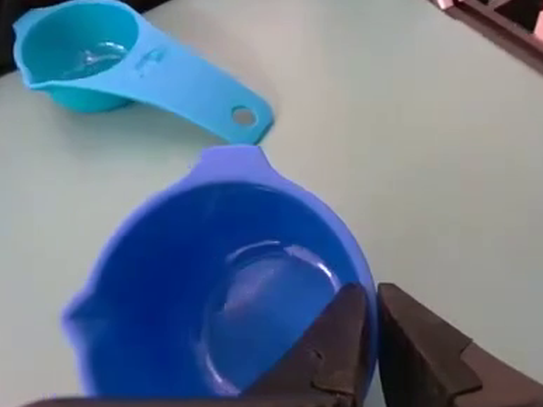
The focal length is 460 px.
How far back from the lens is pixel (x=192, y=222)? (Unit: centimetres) 12.9
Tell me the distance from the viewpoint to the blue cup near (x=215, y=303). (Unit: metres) 0.142
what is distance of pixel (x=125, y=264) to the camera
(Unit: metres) 0.123
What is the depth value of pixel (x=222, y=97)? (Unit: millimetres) 212
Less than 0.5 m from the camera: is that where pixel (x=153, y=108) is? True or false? true
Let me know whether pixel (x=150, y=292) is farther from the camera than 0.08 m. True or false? true
